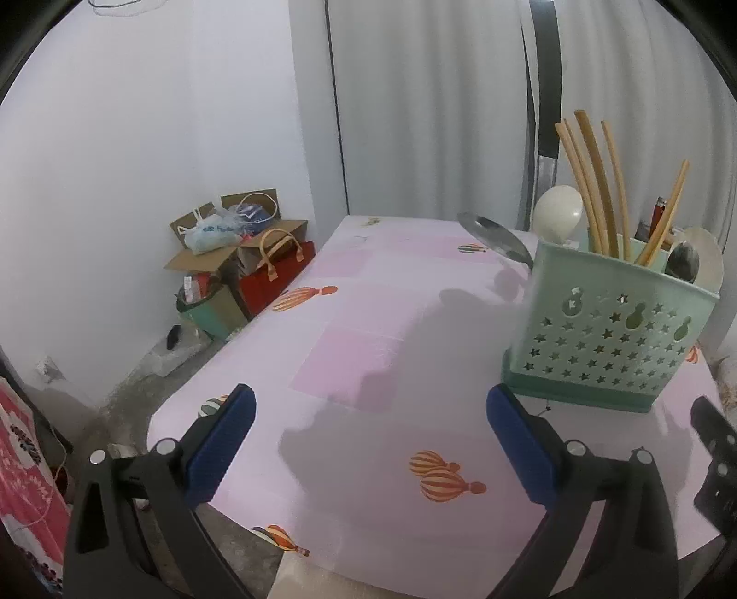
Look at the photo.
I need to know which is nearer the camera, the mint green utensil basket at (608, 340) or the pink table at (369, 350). mint green utensil basket
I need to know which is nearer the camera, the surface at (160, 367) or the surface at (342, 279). surface at (342, 279)
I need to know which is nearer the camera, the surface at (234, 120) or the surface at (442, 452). surface at (442, 452)
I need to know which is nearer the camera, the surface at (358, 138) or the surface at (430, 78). surface at (430, 78)
